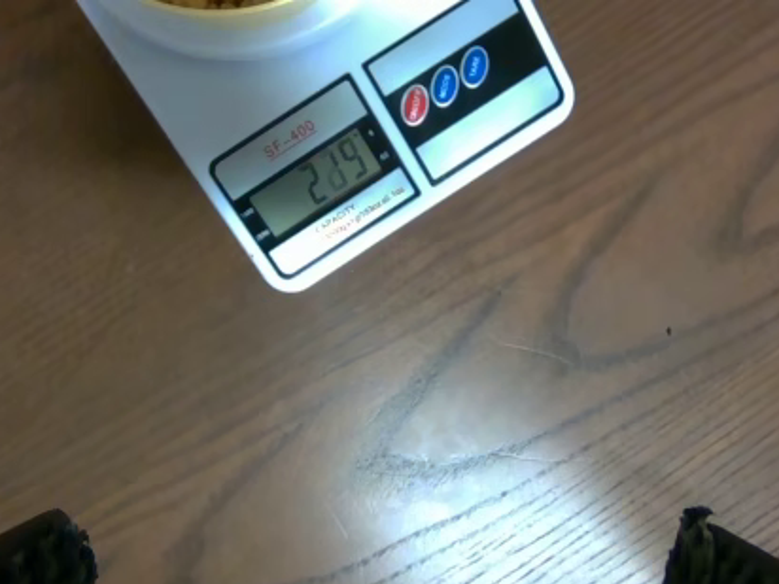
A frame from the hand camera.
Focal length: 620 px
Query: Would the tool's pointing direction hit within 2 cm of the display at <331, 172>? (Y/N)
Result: N
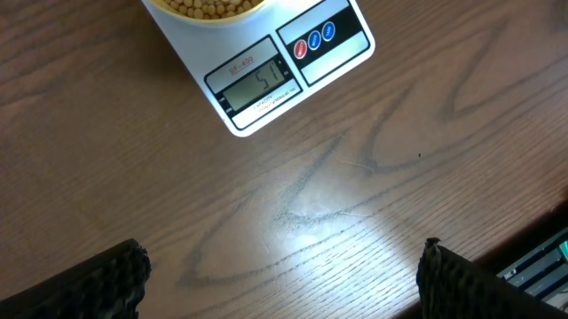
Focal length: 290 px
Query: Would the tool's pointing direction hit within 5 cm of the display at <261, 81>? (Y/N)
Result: Y
